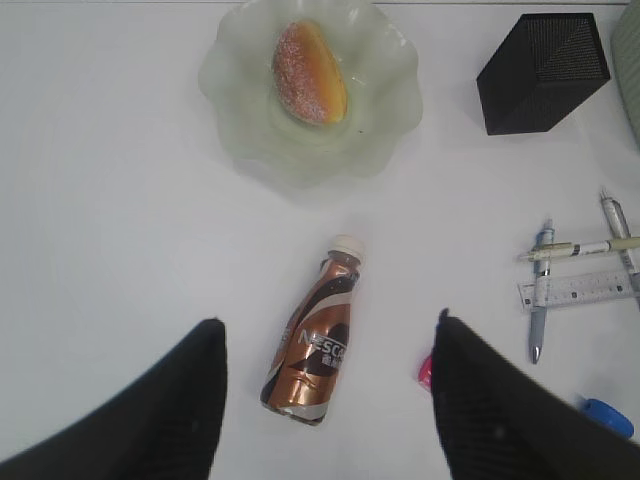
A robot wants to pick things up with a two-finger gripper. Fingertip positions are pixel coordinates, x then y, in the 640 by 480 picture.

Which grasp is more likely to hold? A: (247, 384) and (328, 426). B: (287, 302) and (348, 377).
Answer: B

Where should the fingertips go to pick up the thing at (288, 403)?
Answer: [[281, 308], [360, 336]]

